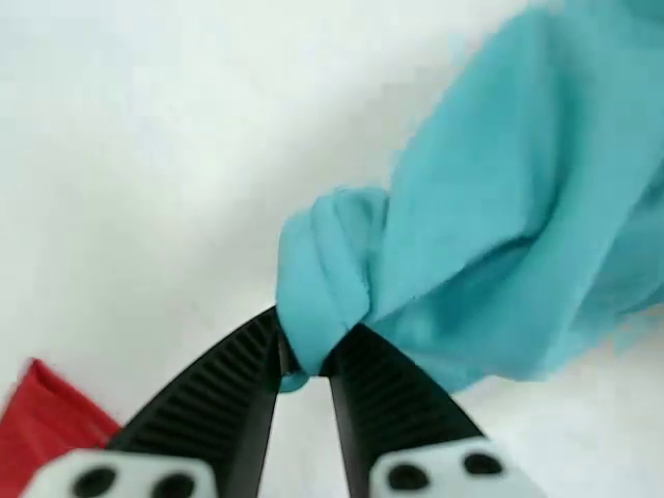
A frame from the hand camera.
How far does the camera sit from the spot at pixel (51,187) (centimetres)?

25 centimetres.

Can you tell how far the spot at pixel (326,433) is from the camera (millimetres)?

226 millimetres.

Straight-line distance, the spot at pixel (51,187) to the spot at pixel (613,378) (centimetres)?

29 centimetres.

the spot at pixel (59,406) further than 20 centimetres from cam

Yes.

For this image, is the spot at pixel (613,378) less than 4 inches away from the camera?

No.

